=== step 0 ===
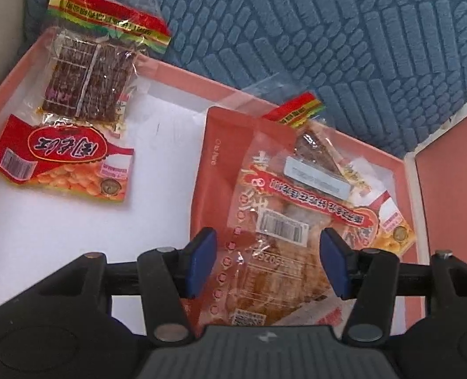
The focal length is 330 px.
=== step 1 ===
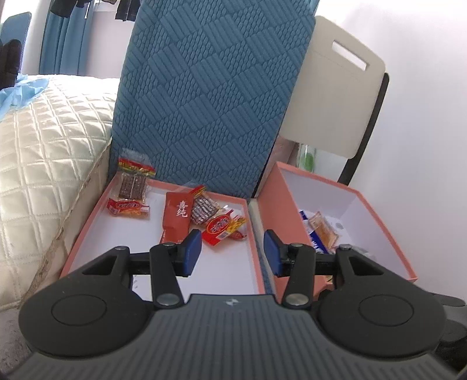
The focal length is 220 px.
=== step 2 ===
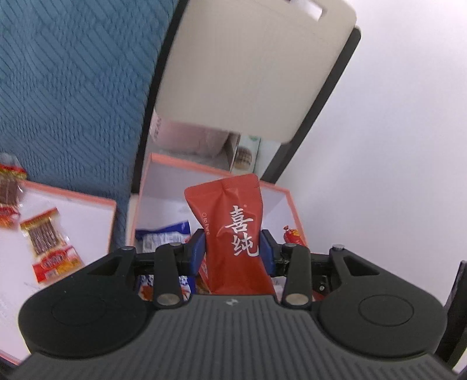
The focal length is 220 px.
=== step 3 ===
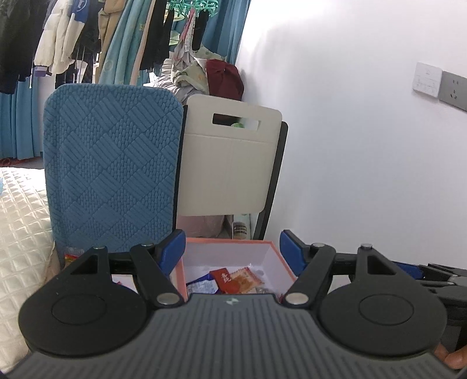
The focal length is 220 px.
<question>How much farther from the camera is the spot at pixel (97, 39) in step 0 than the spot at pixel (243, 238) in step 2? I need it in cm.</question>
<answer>5.7</answer>
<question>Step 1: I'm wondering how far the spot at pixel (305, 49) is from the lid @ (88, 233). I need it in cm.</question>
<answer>56.5</answer>
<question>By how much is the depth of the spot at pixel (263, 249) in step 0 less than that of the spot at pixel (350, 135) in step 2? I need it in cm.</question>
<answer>35.1</answer>
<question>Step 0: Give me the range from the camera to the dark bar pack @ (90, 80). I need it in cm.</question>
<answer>20.0</answer>
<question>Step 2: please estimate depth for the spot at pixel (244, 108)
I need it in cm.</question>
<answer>38.4</answer>
